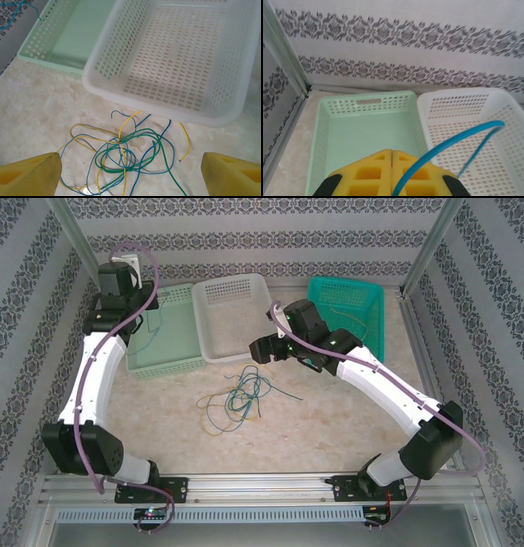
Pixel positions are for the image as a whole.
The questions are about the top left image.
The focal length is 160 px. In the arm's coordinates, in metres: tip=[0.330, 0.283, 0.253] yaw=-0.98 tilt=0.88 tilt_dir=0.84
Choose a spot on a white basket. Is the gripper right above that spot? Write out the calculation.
White basket: at (98, 81)
Where the gripper would land: (166, 164)
Offset right in the picture ~ -0.111 m
Offset up in the picture ~ 0.150 m
Picture right, in the arm's axes = (cos(yaw), sin(yaw)) = (cos(-0.98), sin(-0.98)) = (0.557, -0.830)
Picture up, in the arm's axes = (-sin(yaw), cos(yaw)) = (0.830, 0.557)
Move = offset right * picture right + offset up * picture up = -0.111 * (0.557, -0.830) + 0.150 * (0.830, 0.557) = (0.063, 0.176) m
New position = tip + move = (0.330, 0.283) + (0.063, 0.176) = (0.393, 0.459) m
Distance to move = sqrt(0.063**2 + 0.176**2) = 0.187 m
Lined up (within 0.02 m)? 0.187 >= 0.02, so no
